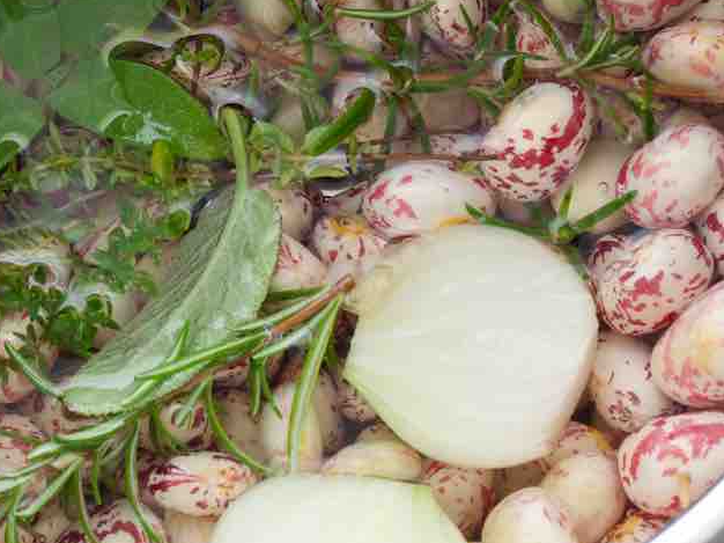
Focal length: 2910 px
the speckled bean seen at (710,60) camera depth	420 mm
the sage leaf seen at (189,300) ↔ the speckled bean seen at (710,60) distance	84 mm
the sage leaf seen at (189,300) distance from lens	406 mm
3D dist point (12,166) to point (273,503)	72 mm
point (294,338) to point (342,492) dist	24 mm
